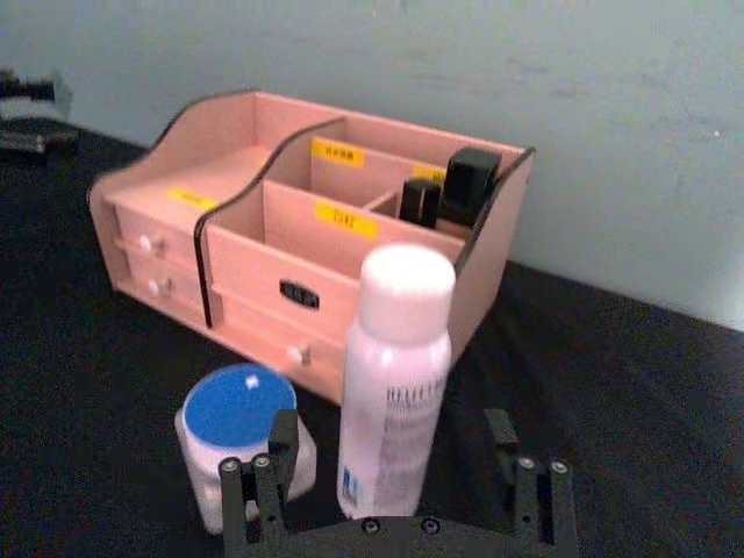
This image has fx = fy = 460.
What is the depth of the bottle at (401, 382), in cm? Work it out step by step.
Real size ~ 4.1 cm
Opposite edges: (344, 377), (445, 387)
Apparent size = sqrt((445 - 344)**2 + (387 - 377)**2) = 101 px
Distance = focal length * real size / apparent size = 460 * 4.1 / 101 = 18.7 cm
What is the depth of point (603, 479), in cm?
26.5
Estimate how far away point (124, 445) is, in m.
0.26
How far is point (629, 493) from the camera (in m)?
0.26
